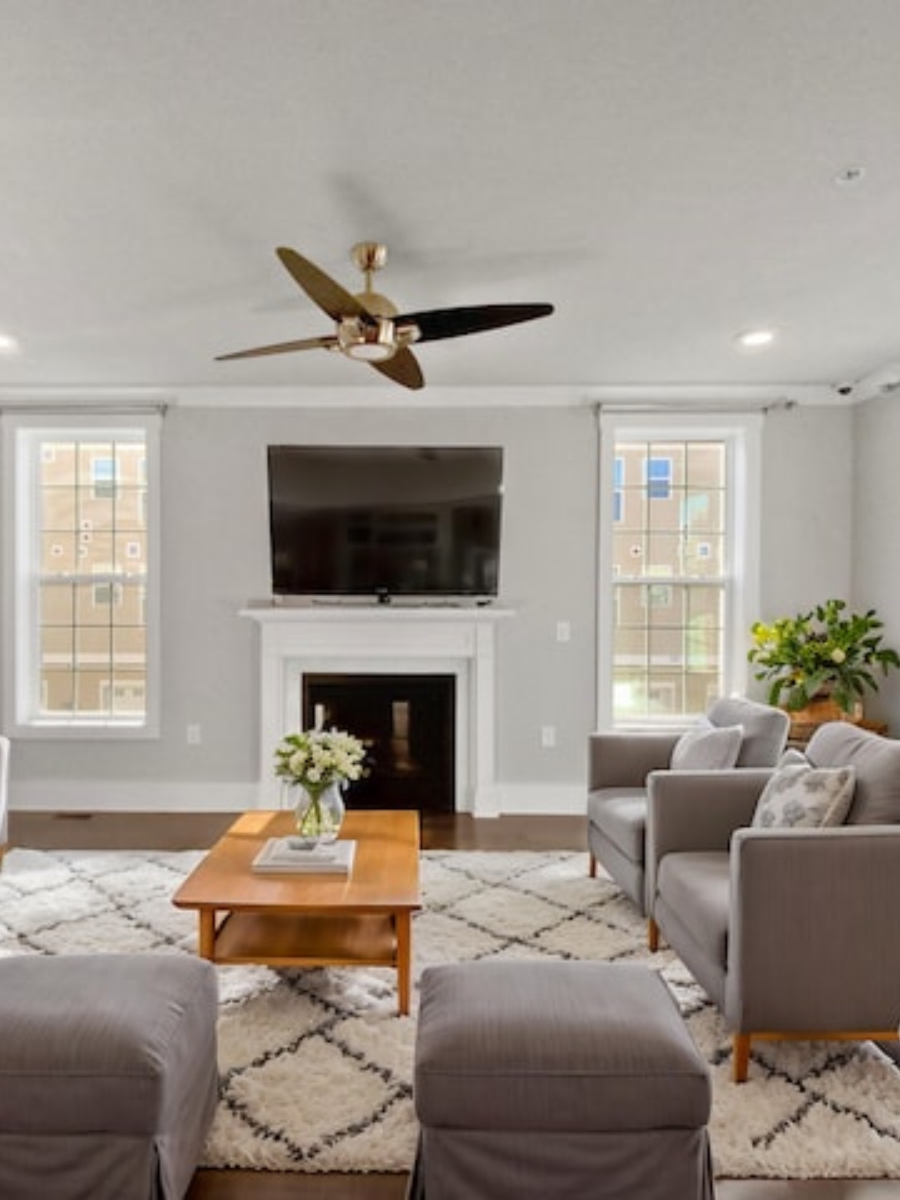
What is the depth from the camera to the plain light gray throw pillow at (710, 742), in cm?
351.3
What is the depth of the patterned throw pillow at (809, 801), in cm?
258.2
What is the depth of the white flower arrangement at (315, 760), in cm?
305.5
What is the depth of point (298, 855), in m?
2.91
